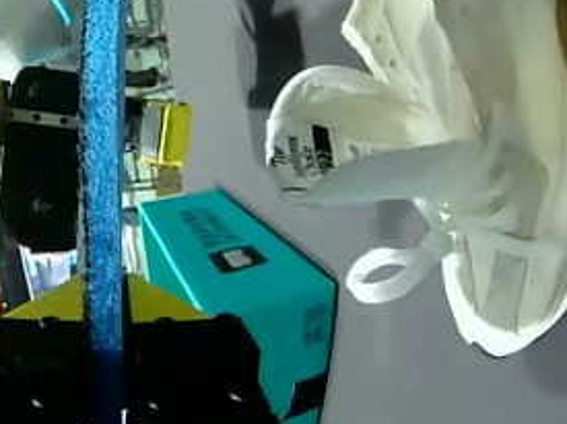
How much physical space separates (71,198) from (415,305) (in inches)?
10.76

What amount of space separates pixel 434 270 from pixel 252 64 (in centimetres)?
34.2

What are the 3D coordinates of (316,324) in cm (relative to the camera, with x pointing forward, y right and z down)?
(45.8, 4.1, 11.9)

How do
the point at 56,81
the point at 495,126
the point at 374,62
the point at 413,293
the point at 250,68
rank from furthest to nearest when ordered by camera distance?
the point at 250,68, the point at 413,293, the point at 56,81, the point at 374,62, the point at 495,126

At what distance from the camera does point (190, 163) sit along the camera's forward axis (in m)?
0.878

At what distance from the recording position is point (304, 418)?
1.681 feet

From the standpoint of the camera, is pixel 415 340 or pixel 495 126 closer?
pixel 495 126

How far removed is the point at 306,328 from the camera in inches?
17.86

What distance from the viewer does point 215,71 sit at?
25.27 inches

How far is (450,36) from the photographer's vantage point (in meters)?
0.125

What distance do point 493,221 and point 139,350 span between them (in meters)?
0.145

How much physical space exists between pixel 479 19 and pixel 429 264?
9.9 centimetres

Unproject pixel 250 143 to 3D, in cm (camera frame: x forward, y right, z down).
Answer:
(58.8, -4.5, -9.3)

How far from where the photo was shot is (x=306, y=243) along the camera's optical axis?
1.634ft

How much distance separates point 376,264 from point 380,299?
0.77 inches

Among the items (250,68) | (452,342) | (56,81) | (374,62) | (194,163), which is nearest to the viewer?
(374,62)

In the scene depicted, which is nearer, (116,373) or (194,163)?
(116,373)

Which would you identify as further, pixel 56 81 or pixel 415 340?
pixel 415 340

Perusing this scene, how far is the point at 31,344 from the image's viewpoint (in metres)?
0.074

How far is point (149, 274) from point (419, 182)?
672 millimetres

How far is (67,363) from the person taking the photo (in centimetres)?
7.4

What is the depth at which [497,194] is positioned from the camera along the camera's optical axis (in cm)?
15.8

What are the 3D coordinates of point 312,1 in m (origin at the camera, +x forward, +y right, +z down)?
(0.375, 0.037, -0.190)
